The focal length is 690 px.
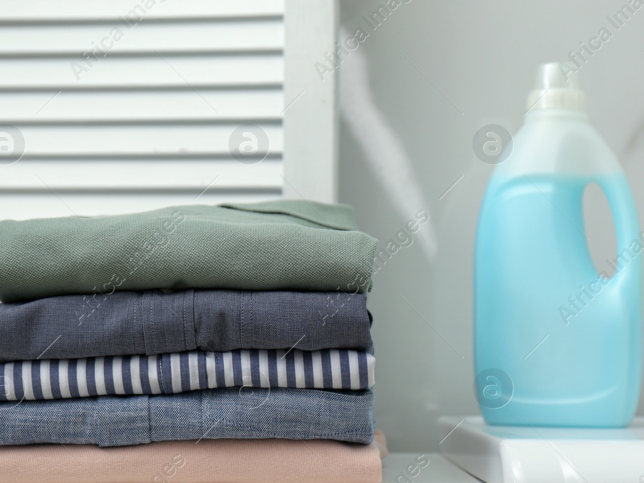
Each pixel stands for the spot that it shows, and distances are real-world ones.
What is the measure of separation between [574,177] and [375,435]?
0.31 metres

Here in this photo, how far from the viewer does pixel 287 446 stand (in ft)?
1.64

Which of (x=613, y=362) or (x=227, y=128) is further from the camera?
(x=227, y=128)

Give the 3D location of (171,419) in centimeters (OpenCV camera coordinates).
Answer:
(-11, 13, 50)

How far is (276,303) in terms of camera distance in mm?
500

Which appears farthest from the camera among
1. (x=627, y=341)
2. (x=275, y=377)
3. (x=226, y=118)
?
(x=226, y=118)

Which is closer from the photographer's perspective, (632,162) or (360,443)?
(360,443)

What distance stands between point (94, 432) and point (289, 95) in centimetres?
39

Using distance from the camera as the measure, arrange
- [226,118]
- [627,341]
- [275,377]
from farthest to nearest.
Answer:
[226,118], [627,341], [275,377]

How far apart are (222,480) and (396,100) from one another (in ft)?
1.64

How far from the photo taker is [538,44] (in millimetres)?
821

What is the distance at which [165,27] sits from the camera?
75 cm

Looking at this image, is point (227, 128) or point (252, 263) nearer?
point (252, 263)

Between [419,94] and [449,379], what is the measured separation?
0.34m

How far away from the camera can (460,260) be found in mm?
807

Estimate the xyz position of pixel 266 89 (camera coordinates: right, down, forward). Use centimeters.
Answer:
(-6, -16, 73)

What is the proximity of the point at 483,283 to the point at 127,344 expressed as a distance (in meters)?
0.33

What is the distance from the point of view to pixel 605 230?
790 millimetres

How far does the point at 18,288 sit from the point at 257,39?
0.36 metres

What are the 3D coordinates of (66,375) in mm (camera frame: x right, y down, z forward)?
(-184, 98, 509)

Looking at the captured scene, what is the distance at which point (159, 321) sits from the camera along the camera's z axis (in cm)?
50

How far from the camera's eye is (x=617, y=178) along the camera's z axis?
614 mm

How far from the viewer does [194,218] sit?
0.53 metres
